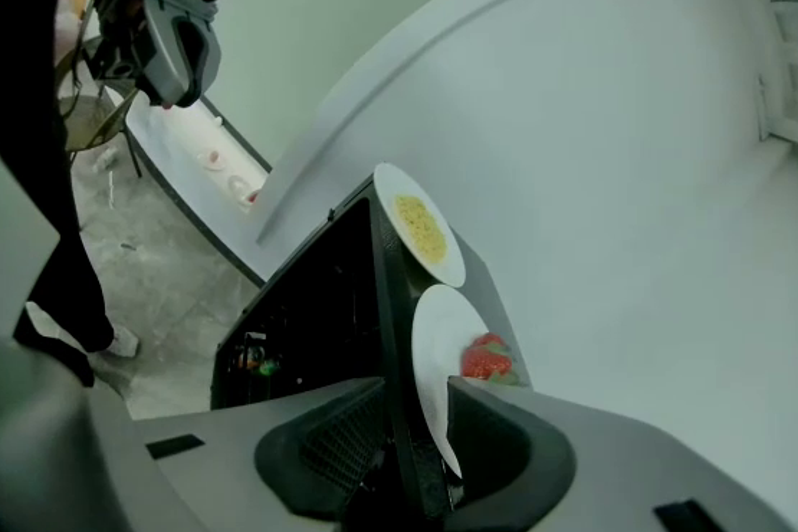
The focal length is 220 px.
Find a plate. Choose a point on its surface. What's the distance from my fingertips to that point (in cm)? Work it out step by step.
Where the fingertips would meet: at (404, 373), depth ≈ 10.7 cm
Plate: at (393, 183), depth ≈ 21.7 cm
Ahead = object depth - fingertip depth = 21.7 - 10.7 = 11.0 cm
Right of the fingertips ≈ -1.9 cm
Down from the fingertips ≈ -14.5 cm
Distance = √(ahead² + right² + down²) = √(11.0² + (-1.9)² + (-14.5)²) = 18.3 cm
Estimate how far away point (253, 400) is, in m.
0.668
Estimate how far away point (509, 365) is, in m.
0.138
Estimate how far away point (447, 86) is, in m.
0.482
